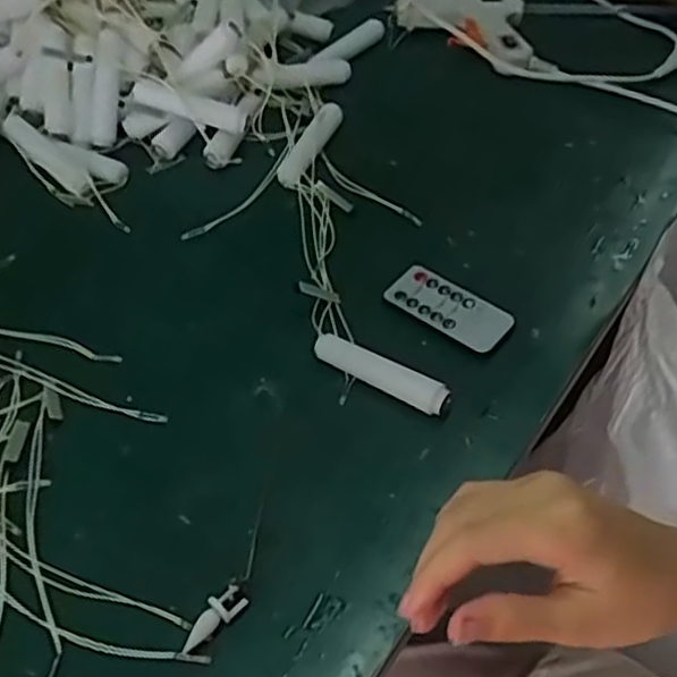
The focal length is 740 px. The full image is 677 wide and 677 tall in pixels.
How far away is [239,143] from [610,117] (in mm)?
311

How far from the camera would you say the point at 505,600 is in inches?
10.79

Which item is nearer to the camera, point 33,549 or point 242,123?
point 33,549

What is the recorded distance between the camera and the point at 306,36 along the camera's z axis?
749 mm

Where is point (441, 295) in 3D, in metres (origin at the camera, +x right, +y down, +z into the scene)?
(0.070, -0.029, 0.498)

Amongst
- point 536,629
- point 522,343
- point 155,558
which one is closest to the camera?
point 536,629

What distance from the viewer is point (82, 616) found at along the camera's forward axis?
1.246 feet

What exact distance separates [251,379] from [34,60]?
0.345m

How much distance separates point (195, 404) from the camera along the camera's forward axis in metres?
0.461

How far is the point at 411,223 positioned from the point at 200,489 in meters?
0.252

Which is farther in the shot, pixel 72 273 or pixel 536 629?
pixel 72 273

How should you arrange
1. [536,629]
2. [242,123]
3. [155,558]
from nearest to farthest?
[536,629] → [155,558] → [242,123]

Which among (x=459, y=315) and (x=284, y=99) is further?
(x=284, y=99)

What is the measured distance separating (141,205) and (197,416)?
210mm

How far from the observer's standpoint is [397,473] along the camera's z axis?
0.418m

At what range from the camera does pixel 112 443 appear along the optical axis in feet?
1.482

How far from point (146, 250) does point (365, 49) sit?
1.065 feet

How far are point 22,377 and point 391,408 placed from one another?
0.773 feet

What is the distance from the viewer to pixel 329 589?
37.8 cm

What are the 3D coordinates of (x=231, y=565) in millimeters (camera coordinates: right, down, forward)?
(-56, 120, 391)

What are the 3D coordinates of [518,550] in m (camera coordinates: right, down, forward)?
(0.069, 0.081, 0.278)

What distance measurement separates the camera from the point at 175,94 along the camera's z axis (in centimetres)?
60.4

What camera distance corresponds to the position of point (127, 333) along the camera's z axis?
0.504m
